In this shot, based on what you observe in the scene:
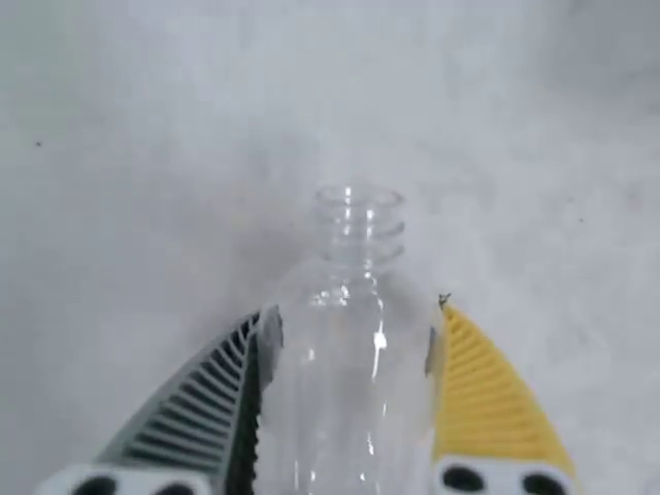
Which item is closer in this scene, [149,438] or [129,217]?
[149,438]

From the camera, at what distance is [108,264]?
15.0cm

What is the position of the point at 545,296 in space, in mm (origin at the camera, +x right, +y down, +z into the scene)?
(65, 15, 142)

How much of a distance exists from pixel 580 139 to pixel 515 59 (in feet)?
0.10

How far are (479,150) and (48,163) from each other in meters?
0.13

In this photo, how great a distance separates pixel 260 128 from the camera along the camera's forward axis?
0.14m

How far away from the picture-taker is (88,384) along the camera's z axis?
15.6cm

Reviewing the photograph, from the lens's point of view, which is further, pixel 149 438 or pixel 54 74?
pixel 54 74

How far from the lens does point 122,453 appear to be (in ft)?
0.32

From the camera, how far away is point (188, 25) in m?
0.14

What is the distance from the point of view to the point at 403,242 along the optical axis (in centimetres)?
14.5

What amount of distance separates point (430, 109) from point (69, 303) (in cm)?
13.0

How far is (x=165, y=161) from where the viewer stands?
0.14m

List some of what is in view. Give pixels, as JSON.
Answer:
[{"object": "clear bottle", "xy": [351, 362]}]

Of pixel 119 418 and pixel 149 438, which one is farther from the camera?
pixel 119 418

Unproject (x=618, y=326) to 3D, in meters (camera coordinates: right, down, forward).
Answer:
(0.087, 0.024, 0.142)

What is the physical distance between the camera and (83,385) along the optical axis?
156 millimetres

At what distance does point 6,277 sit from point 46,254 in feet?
0.06
